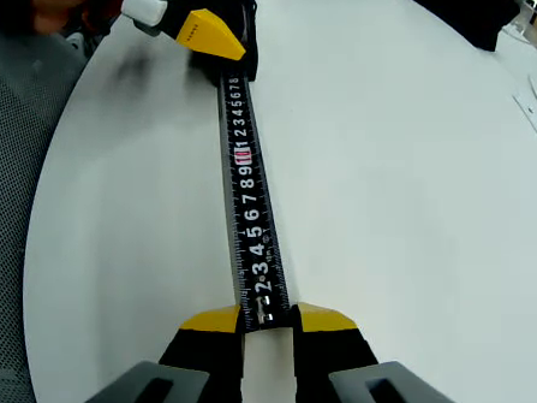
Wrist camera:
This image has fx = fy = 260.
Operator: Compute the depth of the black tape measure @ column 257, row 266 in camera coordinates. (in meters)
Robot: The depth is 0.122 m.
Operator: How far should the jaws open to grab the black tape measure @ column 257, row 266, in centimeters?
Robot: It measures about 2.3 cm.
